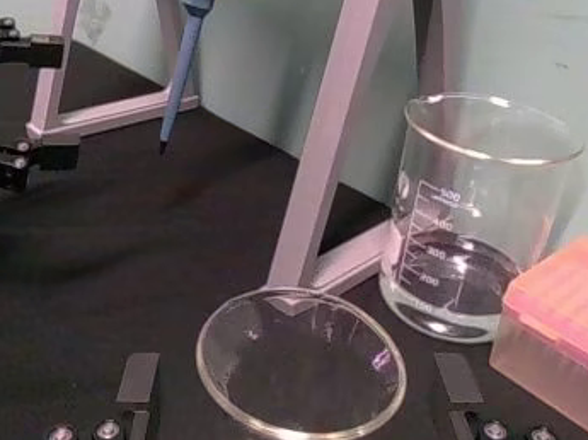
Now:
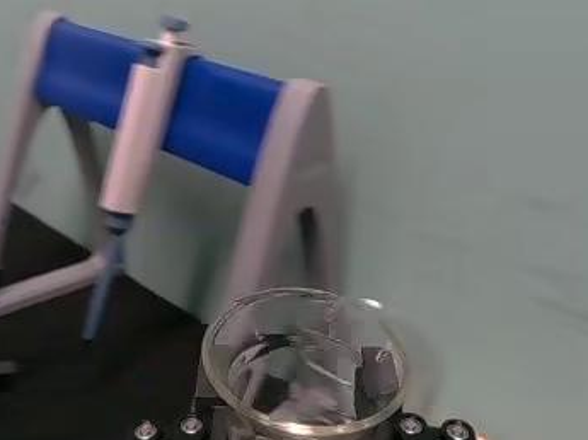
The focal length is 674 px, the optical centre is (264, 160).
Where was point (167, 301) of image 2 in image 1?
[248, 132]
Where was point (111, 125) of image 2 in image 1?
out of view
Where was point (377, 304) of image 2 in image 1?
[503, 102]
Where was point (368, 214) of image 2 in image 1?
out of view
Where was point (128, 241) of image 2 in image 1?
[206, 70]
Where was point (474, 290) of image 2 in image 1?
out of view
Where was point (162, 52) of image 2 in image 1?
out of view
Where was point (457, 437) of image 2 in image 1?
on the gripper
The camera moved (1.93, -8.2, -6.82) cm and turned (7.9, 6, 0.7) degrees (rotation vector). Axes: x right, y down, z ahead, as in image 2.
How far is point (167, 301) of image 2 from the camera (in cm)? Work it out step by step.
Match in image 1: (248, 132)
Lens distortion: small
Corrected for the turn = (248, 132) rotated by (-7.9, -6, -0.7) degrees = (177, 226)
Shift in y = 226 - 301 = -75 px
Pixels from centre = 226 - 160 = 66 px
Depth = (focal length * move down - pixels from centre * move ahead) / shift = (674 * (-8.2) - 66 * (-6.82)) / (-75) = (-5526.8 - (-450.12)) / (-75) = -5076.68 / (-75) = 67.7 cm
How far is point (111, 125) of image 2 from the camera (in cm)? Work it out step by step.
Match in image 1: out of view, so can't triangulate
Depth: about 51.2 cm
